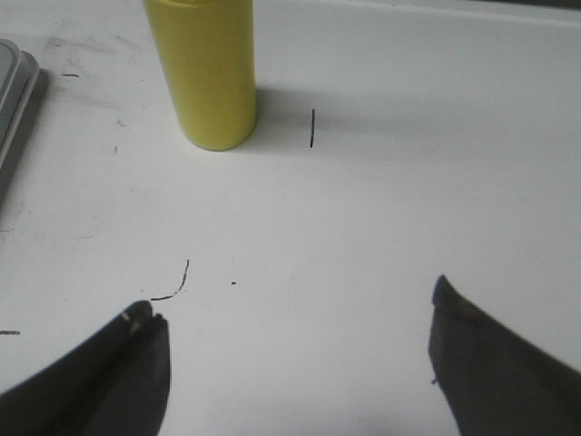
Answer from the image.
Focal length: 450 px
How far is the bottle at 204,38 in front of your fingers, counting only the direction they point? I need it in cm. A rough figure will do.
around 17 cm
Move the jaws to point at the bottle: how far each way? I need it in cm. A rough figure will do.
left 5 cm / up 7 cm
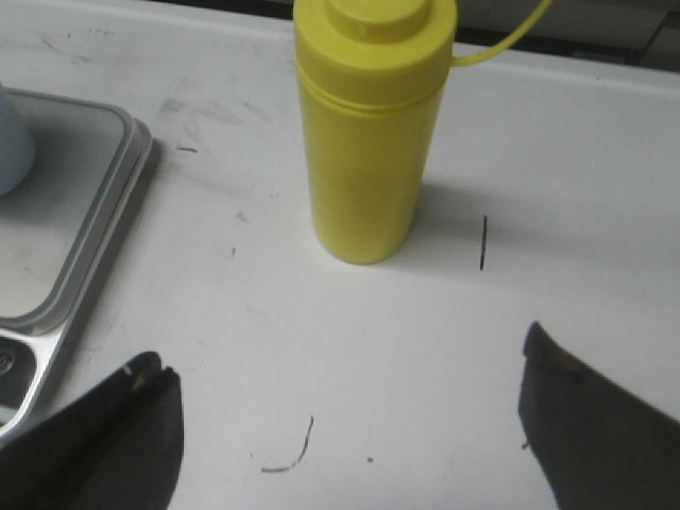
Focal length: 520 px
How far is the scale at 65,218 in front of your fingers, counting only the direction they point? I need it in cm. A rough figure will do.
around 18 cm
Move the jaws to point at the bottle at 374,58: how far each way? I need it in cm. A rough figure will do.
right 1 cm / up 7 cm
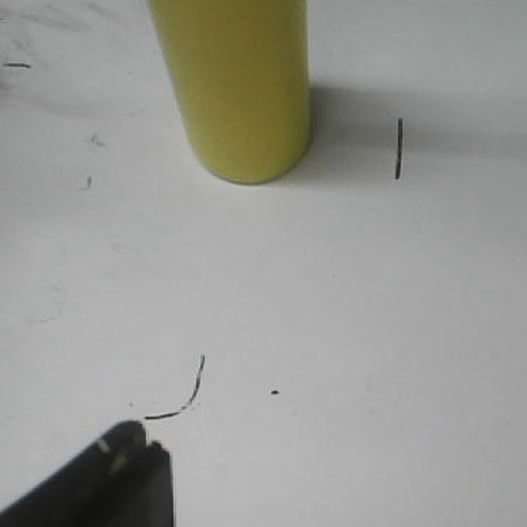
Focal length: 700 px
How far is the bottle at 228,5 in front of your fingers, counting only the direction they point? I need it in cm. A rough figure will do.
around 16 cm
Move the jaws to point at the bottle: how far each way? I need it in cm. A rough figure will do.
left 5 cm / up 7 cm
